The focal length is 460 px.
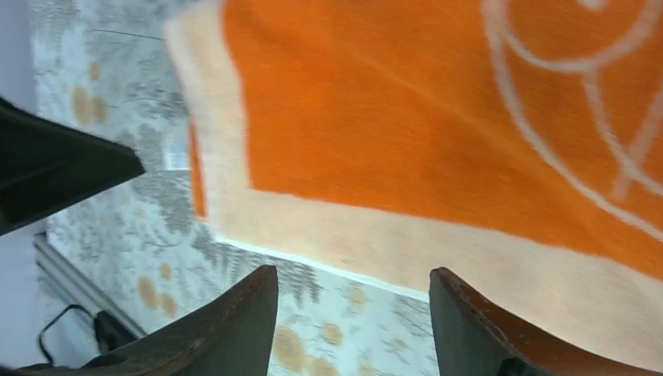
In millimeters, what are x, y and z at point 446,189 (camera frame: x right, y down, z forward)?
(59, 1, 234)

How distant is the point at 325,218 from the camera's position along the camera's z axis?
0.953 feet

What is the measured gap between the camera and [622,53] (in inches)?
6.56

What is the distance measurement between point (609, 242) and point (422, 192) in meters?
0.092

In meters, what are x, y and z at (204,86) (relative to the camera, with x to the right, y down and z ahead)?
(-0.088, -0.070, 0.330)

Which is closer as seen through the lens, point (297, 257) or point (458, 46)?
point (458, 46)

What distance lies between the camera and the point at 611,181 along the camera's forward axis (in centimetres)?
17.5

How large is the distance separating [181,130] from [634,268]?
0.357 m

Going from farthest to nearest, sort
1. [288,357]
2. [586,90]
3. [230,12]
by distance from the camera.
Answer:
[288,357] → [230,12] → [586,90]

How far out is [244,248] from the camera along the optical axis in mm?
353

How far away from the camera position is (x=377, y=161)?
25.9cm

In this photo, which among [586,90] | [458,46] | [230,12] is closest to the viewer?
[586,90]

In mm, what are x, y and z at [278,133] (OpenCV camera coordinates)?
(-34, -35, 304)

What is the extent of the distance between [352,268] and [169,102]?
0.243 m

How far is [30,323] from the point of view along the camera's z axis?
744 mm

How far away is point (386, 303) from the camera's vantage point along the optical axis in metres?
0.300

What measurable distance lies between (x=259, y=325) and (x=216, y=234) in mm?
260

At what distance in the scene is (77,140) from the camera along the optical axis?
0.278 meters

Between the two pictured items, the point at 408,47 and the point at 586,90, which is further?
the point at 408,47

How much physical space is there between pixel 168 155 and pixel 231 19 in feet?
0.584

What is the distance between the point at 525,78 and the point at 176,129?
31.6 cm

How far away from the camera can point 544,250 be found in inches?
8.08
